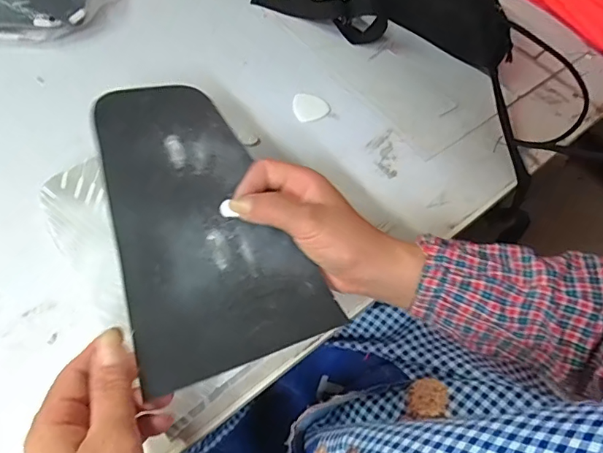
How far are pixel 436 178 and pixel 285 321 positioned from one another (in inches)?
10.94

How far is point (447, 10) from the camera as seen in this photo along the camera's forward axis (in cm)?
58.5

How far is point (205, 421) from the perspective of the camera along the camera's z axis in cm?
37.4

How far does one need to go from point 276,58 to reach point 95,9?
8.90 inches

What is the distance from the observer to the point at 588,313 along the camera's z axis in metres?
0.329

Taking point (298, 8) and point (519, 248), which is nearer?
point (519, 248)

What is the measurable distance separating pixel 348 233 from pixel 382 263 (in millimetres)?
34

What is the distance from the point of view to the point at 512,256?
14.15 inches

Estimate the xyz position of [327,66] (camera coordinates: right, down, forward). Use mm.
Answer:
(32, -196, 592)

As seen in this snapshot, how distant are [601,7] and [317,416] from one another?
62.2cm

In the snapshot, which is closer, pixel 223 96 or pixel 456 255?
pixel 456 255

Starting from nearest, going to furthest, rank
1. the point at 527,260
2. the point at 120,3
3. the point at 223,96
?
the point at 527,260, the point at 223,96, the point at 120,3

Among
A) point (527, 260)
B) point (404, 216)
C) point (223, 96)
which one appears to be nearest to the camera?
point (527, 260)

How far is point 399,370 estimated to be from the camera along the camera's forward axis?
1.482 ft

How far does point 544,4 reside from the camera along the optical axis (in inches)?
26.85

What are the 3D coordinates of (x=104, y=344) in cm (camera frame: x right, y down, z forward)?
(-11.4, 6.8, 27.9)

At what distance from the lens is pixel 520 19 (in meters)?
0.713

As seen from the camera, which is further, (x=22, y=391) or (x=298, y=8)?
(x=298, y=8)

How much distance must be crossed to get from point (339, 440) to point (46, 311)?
26.0 centimetres

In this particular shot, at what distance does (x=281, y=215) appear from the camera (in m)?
0.331

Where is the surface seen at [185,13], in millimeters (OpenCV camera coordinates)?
(-147, -268, 612)

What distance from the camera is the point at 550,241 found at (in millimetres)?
1294

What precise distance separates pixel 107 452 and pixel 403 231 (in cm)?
32.9
